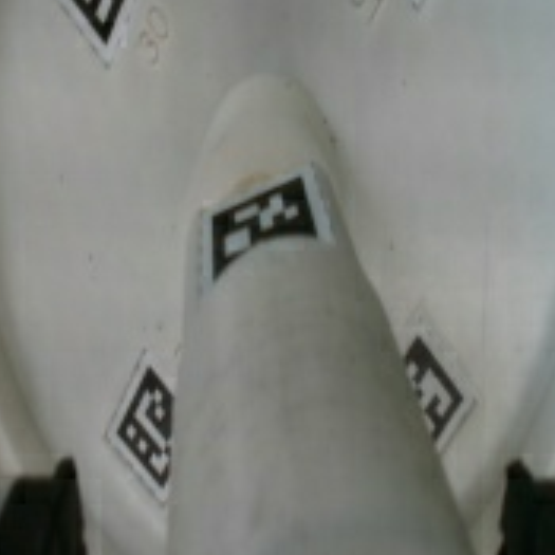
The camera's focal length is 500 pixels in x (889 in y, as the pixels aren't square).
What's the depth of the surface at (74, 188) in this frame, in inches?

Its depth is about 6.0 in.

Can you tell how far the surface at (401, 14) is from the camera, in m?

Roughly 0.139 m from the viewpoint.

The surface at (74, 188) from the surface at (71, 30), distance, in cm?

Close to 2.7 cm.

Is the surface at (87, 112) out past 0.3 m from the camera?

No.

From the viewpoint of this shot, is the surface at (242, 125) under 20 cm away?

Yes.

